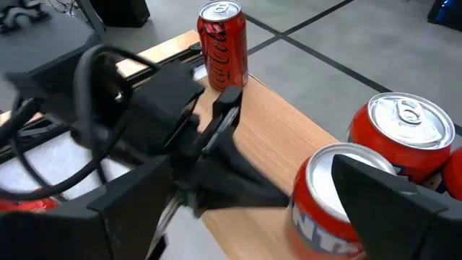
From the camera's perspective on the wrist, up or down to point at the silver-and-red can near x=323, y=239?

down

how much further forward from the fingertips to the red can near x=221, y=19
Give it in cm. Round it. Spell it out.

twenty-one centimetres

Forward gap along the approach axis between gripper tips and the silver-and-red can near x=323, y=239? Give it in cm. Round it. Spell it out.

three centimetres

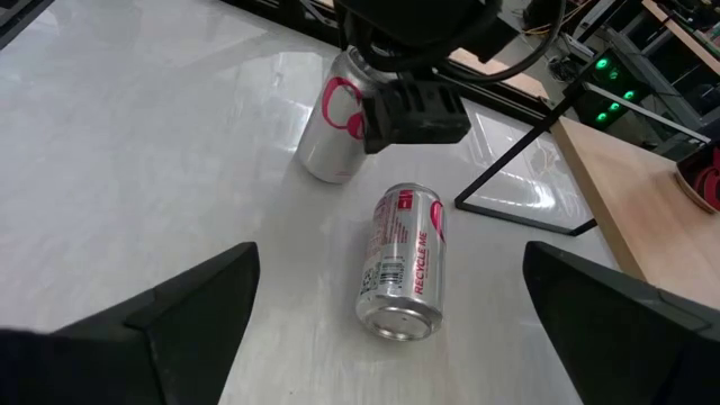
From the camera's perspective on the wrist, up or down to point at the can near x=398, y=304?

down

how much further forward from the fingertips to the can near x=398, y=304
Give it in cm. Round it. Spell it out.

eleven centimetres

